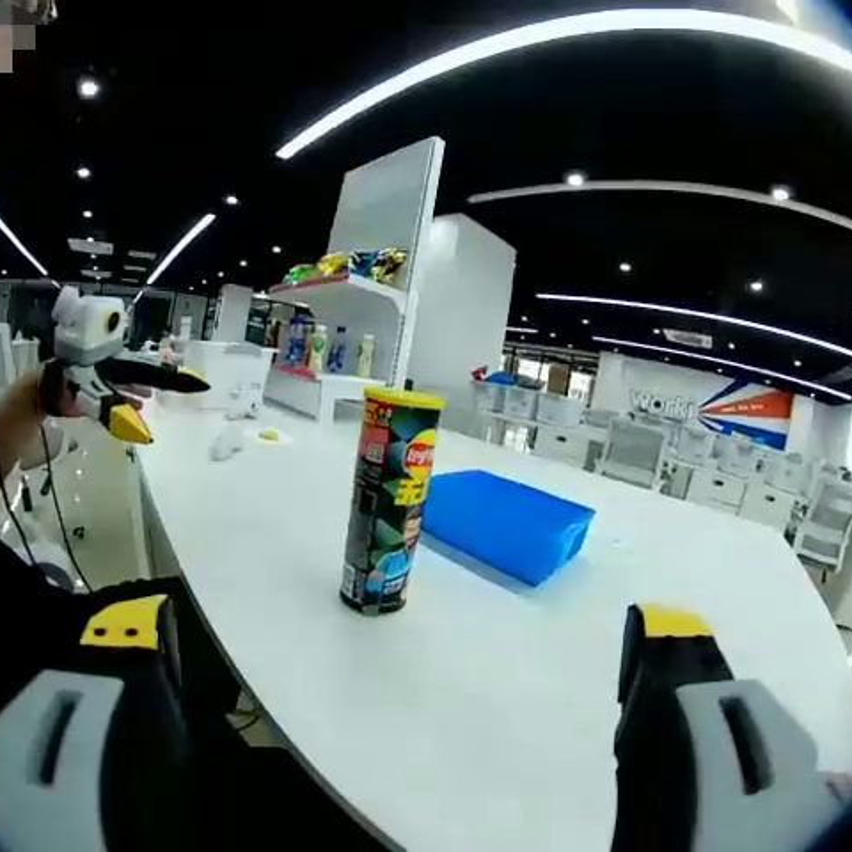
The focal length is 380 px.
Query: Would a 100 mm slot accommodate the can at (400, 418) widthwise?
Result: Yes.
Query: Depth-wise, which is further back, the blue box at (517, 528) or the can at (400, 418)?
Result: blue box
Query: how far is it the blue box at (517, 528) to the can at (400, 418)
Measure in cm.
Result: 23.6
